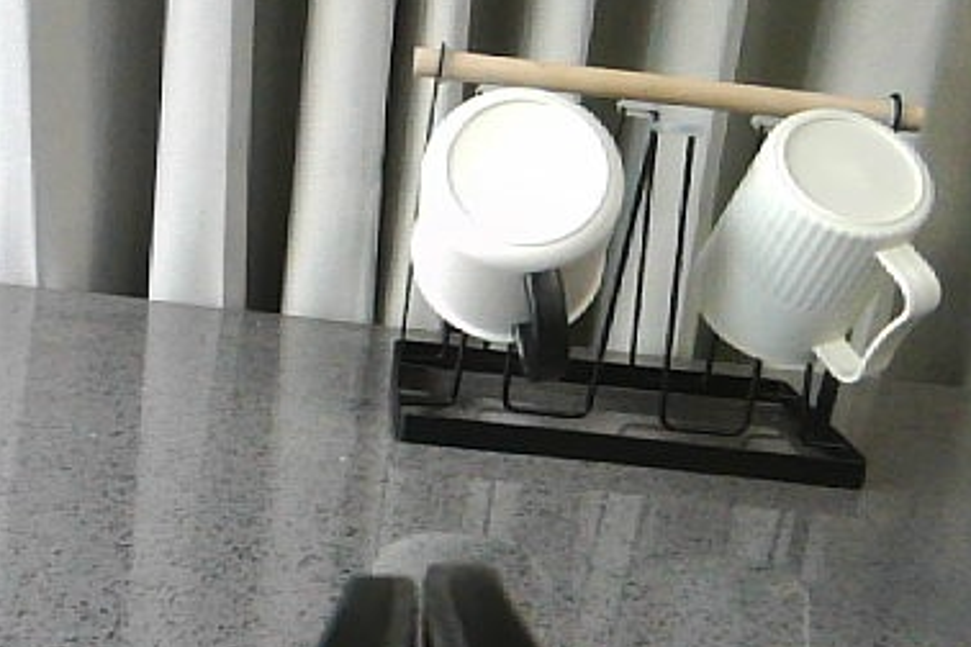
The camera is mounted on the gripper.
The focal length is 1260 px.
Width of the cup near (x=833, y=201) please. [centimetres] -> 10.0 cm
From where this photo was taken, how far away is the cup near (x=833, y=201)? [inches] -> 21.2 in
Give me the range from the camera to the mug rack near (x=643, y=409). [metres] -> 0.666 m
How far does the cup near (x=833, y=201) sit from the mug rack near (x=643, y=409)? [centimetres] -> 17.1 cm
